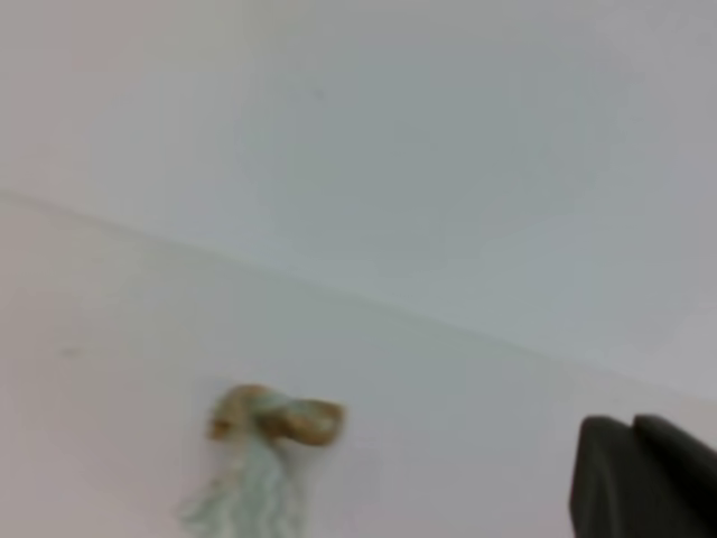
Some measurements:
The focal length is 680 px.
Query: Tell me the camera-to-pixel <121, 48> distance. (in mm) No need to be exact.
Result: 583mm.
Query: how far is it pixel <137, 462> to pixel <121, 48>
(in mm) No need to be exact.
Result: 345mm.
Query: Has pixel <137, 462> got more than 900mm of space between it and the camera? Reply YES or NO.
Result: NO.
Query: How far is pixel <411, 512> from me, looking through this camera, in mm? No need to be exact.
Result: 476mm.
